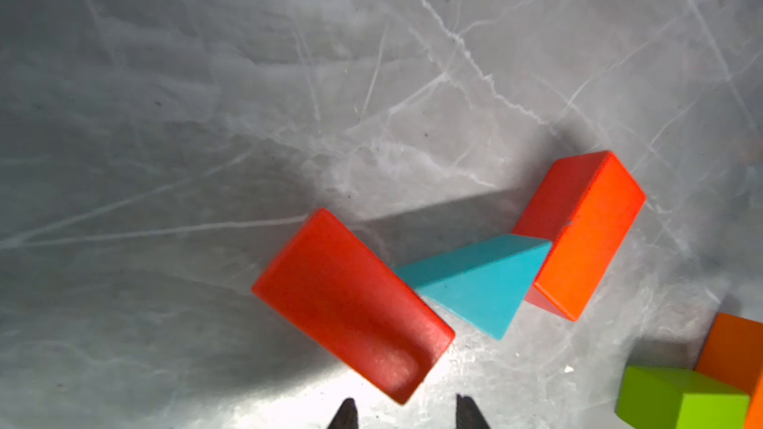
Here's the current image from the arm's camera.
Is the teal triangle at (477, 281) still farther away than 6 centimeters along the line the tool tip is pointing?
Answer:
Nope.
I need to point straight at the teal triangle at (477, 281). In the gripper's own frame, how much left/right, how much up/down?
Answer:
It's 2.0 centimeters right and 2.9 centimeters up in the gripper's frame.
